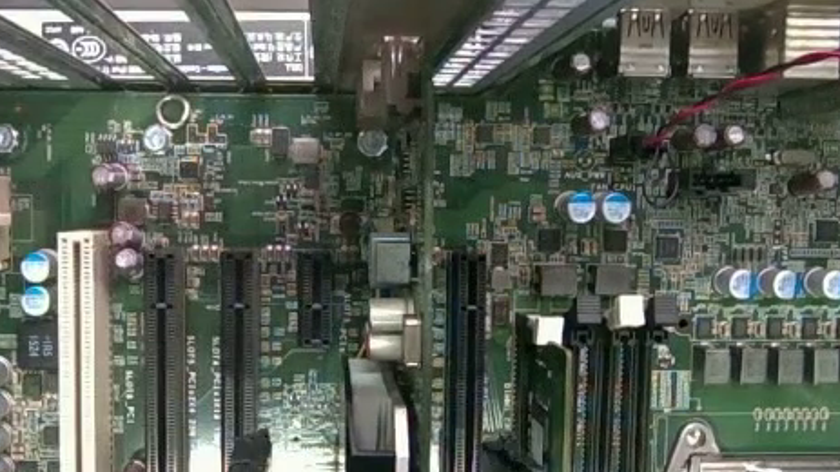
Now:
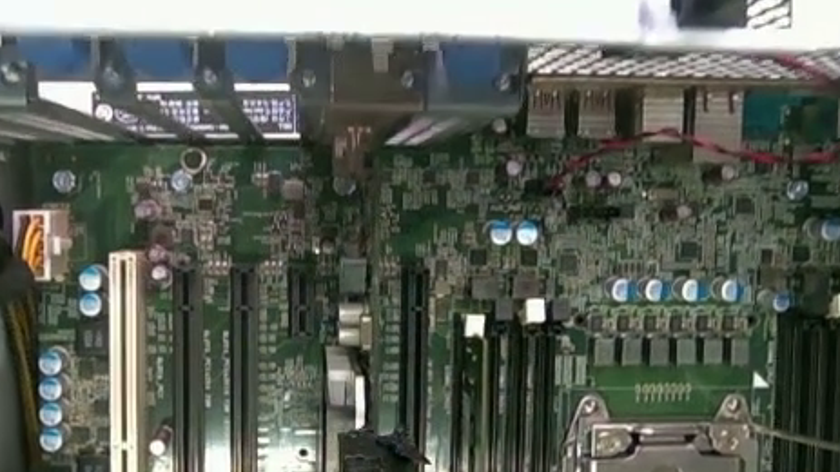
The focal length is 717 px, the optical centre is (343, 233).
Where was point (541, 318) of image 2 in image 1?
[639, 321]
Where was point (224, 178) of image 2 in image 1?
[213, 135]
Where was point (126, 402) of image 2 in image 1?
[81, 429]
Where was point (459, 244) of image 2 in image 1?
[524, 222]
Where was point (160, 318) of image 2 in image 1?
[130, 319]
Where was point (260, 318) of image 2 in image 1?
[261, 320]
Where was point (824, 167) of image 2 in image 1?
out of view
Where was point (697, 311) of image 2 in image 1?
[838, 312]
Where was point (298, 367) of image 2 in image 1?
[311, 385]
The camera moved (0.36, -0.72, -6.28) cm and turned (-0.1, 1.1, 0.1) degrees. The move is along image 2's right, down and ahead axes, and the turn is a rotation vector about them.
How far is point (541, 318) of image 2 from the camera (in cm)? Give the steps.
Same point in image 1: (639, 321)
Lens distortion: small
Without the rotation = (639, 321) rotated by (0.1, -1.1, -0.1) degrees = (623, 319)
Disparity in x = 623 - 541 = 82 px
Pixels from centre = 623 - 343 = 280 px
Depth = (focal length × move right - pixels from centre × move ahead) / disparity = (717 × 0.36 - 280 × (-6.28)) / 82 = (258.12 - (-1758.4)) / 82 = 2016.52 / 82 = 24.6 cm
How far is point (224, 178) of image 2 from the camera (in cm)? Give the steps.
Same point in image 1: (213, 135)
Lens distortion: small
Without the rotation = (213, 135) rotated by (0.1, -1.1, -0.1) degrees = (199, 134)
Disparity in y = 134 - 178 = -44 px
Pixels from centre = 134 - 233 = -99 px
Depth = (focal length × move down - pixels from centre × move ahead) / disparity = (717 × (-0.72) - (-99) × (-6.28)) / (-44) = (-516.24 - 621.72) / (-44) = -1137.96 / (-44) = 25.9 cm
